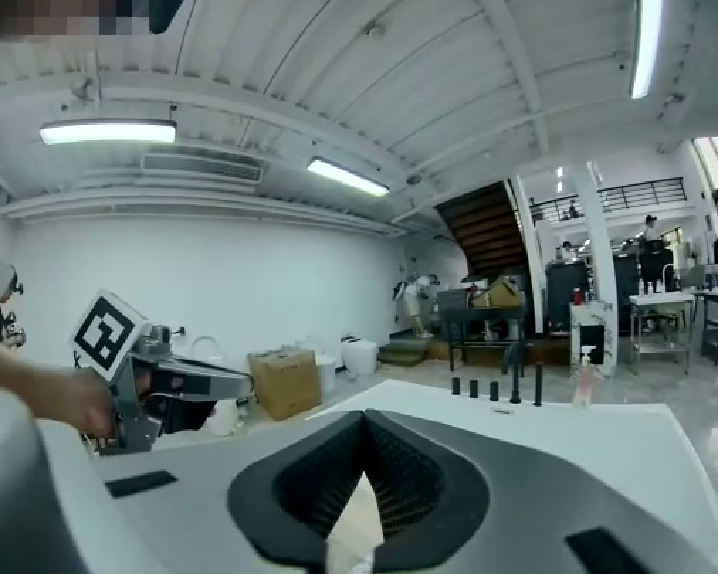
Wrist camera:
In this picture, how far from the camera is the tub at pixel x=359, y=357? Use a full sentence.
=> Seen from the camera, the tub at pixel x=359, y=357 lies at a depth of 339.3 centimetres.
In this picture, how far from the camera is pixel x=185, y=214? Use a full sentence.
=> Seen from the camera, pixel x=185, y=214 lies at a depth of 221.5 centimetres.
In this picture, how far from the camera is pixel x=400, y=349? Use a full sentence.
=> Seen from the camera, pixel x=400, y=349 lies at a depth of 393.6 centimetres.
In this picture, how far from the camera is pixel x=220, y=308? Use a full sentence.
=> Seen from the camera, pixel x=220, y=308 lies at a depth of 246.0 centimetres.
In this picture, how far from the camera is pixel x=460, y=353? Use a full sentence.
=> Seen from the camera, pixel x=460, y=353 lies at a depth of 316.7 centimetres.
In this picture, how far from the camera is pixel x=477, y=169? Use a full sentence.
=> Seen from the camera, pixel x=477, y=169 lies at a depth of 281.4 centimetres.
